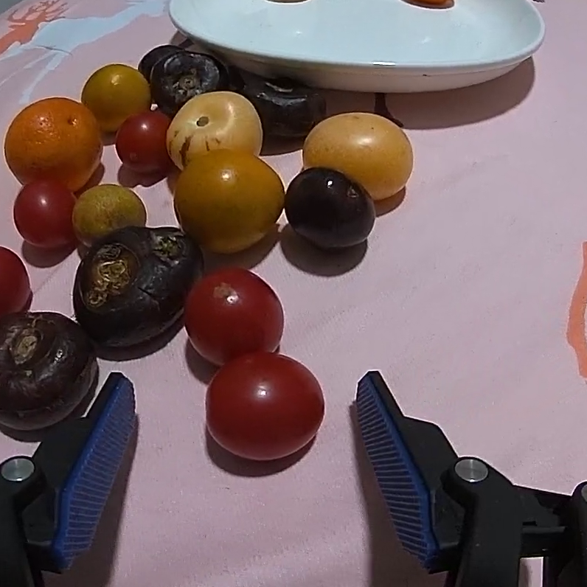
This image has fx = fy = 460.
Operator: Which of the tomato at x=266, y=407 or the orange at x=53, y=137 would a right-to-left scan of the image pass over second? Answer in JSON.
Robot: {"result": "the orange"}
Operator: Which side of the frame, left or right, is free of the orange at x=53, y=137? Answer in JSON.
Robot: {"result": "right"}
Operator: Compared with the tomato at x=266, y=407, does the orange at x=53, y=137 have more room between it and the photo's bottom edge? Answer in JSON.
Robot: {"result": "yes"}
